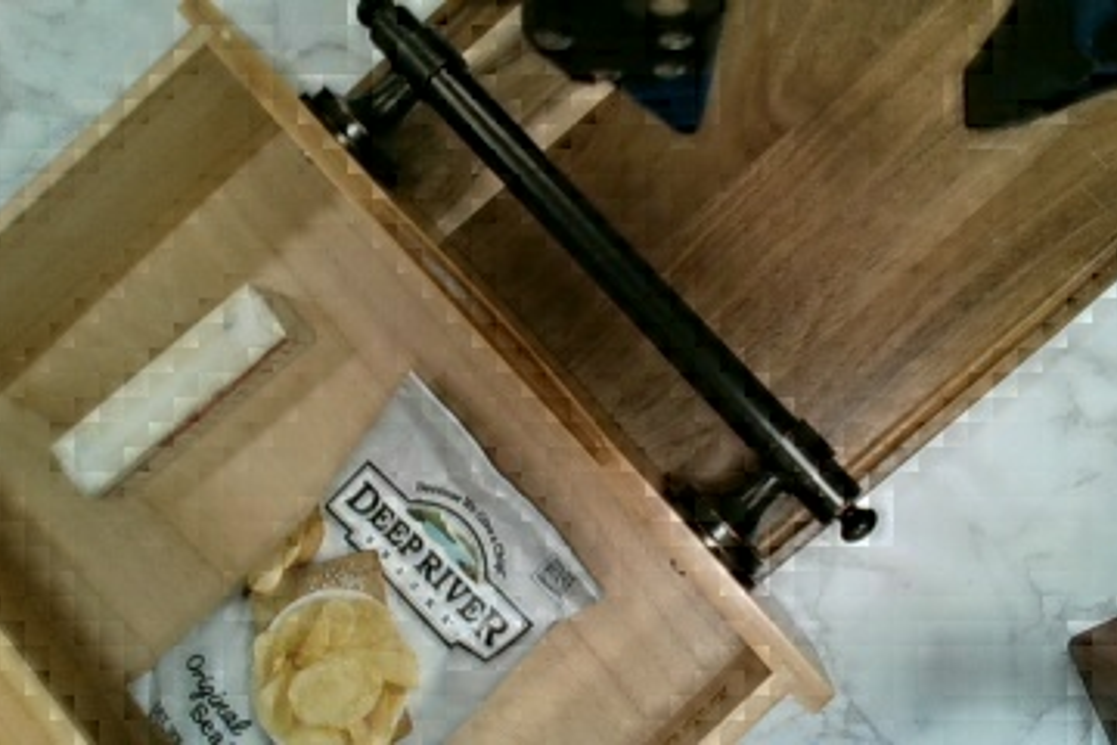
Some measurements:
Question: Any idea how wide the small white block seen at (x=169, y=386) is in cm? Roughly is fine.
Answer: 3 cm.

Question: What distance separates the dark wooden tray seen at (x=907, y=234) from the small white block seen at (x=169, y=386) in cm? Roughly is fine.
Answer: 34 cm.

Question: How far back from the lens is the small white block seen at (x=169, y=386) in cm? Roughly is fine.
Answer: 42 cm.

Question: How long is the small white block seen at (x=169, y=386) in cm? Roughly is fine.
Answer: 11 cm.

